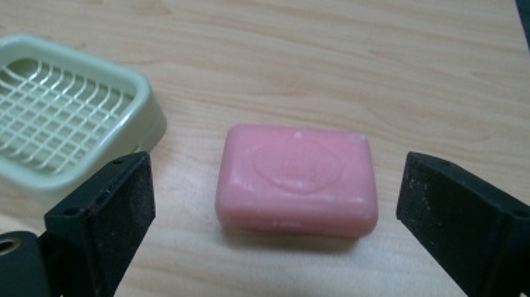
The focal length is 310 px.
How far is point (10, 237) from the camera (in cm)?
6.2
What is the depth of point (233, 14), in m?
0.265
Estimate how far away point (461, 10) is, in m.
0.270
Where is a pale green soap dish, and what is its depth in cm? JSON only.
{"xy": [58, 111], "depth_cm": 18.5}
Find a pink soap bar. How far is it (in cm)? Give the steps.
Position in the image: (297, 177)
Endpoints: (221, 173), (374, 187)
Size in pixels = sqrt((374 - 221)^2 + (187 - 173)^2) = 154 px
Physical size: about 7.4 cm
Distance from the camera = focal length * physical size / size in pixels = 310 * 7.4 / 154 = 14.9 cm
